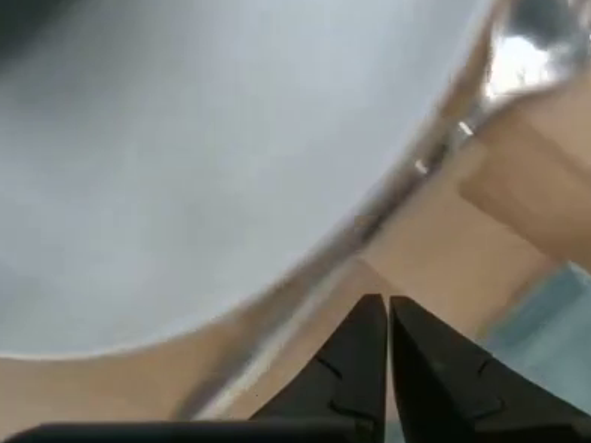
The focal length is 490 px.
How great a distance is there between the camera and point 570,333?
11.0 cm

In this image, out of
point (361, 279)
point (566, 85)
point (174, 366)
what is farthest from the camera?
point (174, 366)

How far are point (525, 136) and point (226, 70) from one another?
78 millimetres

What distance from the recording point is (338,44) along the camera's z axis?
12.3 cm

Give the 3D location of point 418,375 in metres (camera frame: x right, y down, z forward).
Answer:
(0.021, 0.026, 0.081)

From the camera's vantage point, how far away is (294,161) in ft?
0.424

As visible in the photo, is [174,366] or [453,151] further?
[174,366]

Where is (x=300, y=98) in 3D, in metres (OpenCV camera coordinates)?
(0.002, -0.031, 0.127)

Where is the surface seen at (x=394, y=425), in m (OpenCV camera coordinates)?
(0.027, 0.055, 0.128)

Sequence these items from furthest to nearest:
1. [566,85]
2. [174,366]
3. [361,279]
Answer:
[174,366] → [361,279] → [566,85]

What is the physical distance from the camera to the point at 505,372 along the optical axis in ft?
0.221

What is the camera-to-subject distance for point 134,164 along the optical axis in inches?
5.66

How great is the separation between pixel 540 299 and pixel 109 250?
11.9cm

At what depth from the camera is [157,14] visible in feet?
0.448

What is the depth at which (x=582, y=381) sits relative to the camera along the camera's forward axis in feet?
0.363

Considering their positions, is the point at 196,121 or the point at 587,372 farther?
the point at 196,121

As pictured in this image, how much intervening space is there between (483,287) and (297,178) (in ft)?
0.183

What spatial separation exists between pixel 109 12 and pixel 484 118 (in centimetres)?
10.5

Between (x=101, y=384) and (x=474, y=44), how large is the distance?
5.80 inches

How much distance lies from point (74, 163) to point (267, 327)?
7.3cm

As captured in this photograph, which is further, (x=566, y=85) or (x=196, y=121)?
(x=196, y=121)

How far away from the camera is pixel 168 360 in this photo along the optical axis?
15.2cm

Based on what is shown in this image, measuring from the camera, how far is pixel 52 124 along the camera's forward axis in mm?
151
